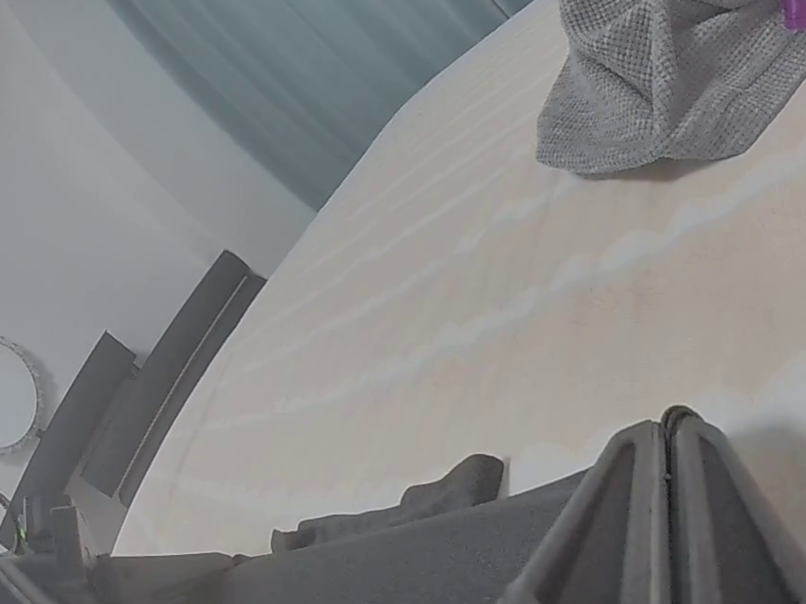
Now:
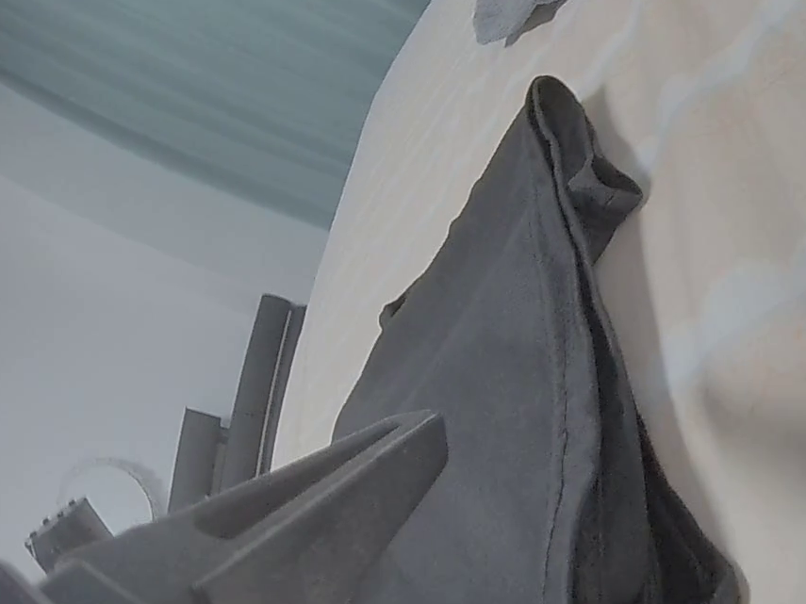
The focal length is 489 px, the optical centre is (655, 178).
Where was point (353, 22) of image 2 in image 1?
[413, 23]
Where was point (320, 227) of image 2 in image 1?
[305, 212]
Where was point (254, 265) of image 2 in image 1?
[231, 220]
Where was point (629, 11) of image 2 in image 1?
out of view
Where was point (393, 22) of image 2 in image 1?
[453, 38]
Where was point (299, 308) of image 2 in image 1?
[254, 279]
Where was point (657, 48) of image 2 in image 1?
out of view
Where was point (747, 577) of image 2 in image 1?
out of view
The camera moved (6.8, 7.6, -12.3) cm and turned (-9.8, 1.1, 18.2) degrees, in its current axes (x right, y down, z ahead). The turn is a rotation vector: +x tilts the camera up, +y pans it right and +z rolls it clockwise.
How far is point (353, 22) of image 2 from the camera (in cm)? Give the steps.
In image 1: (413, 23)
Lens distortion: too large to triangulate
Depth: about 158.2 cm
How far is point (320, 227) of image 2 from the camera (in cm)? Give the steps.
In image 1: (305, 212)
Lens distortion: too large to triangulate
Depth: about 237.2 cm
